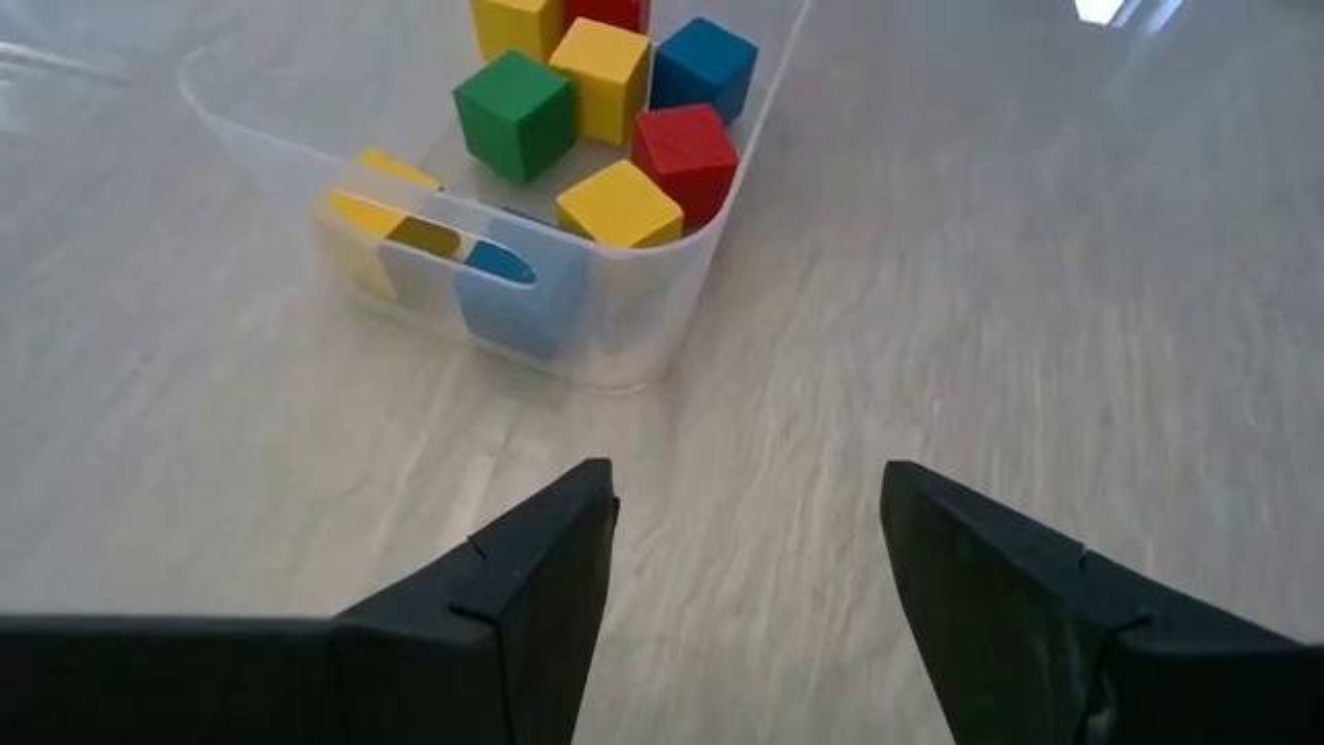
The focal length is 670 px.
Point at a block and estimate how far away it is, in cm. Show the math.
Pixel: (706, 61)
Edges: (657, 59), (750, 78)
Span in pixels = √((750 - 657)² + (78 - 59)²) = 95 px
Actual span ≈ 3.7 cm
Distance from the camera = focal length × actual span / span in pixels = 670 × 3.7 / 95 = 26.1 cm
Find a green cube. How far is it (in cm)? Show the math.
Pixel: (518, 100)
Edges: (470, 152), (568, 79)
Span in pixels = √((568 - 470)² + (152 - 79)²) = 122 px
Actual span ≈ 4.5 cm
Distance from the camera = focal length × actual span / span in pixels = 670 × 4.5 / 122 = 24.7 cm
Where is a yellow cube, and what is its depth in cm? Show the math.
Pixel: (600, 58)
Edges: (554, 68), (645, 95)
Span in pixels = √((645 - 554)² + (95 - 68)²) = 95 px
Actual span ≈ 3.5 cm
Distance from the camera = focal length × actual span / span in pixels = 670 × 3.5 / 95 = 24.7 cm
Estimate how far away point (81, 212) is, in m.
0.232
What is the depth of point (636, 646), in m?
0.181
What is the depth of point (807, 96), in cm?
29.8
